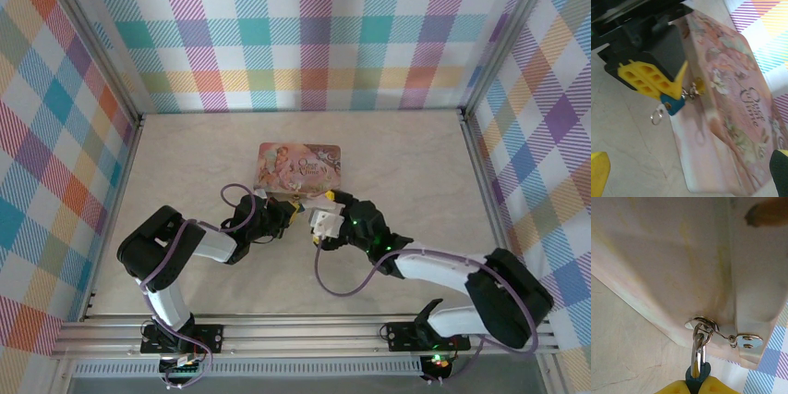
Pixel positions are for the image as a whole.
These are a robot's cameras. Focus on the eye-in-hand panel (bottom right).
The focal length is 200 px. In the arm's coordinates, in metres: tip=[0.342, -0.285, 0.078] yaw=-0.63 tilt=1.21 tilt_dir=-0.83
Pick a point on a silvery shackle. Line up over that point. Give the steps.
Silvery shackle: pixel (699, 347)
Where the gripper would land: (597, 358)
Error right in the picture ≈ 0.010 m
Error up in the picture ≈ 0.020 m
Picture right, in the arm's axes = (cos(yaw), sin(yaw)) = (cos(-0.63), sin(-0.63)) = (0.808, -0.589)
Picture up, in the arm's axes = (-sin(yaw), cos(yaw)) = (0.589, 0.808)
Move = error right × picture right + error up × picture up = 0.010 × (0.808, -0.589) + 0.020 × (0.589, 0.808) = (0.020, 0.010) m
Goal = tip + move = (0.342, -0.285) + (0.020, 0.010) = (0.362, -0.275) m
Length of the move = √(0.020² + 0.010²) = 0.022 m
Lined up before moving (within 0.02 m)? 0.022 ≥ 0.02, so no
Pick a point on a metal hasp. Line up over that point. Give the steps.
Metal hasp: pixel (703, 325)
Where the gripper would land: (597, 358)
Error right in the picture ≈ 0.020 m
Error up in the picture ≈ 0.025 m
Picture right, in the arm's axes = (cos(yaw), sin(yaw)) = (cos(-0.63), sin(-0.63)) = (0.808, -0.589)
Picture up, in the arm's axes = (-sin(yaw), cos(yaw)) = (0.589, 0.808)
Move = error right × picture right + error up × picture up = 0.020 × (0.808, -0.589) + 0.025 × (0.589, 0.808) = (0.031, 0.008) m
Goal = tip + move = (0.342, -0.285) + (0.031, 0.008) = (0.373, -0.277) m
Length of the move = √(0.031² + 0.008²) = 0.032 m
Lined up before moving (within 0.02 m)? 0.032 ≥ 0.02, so no
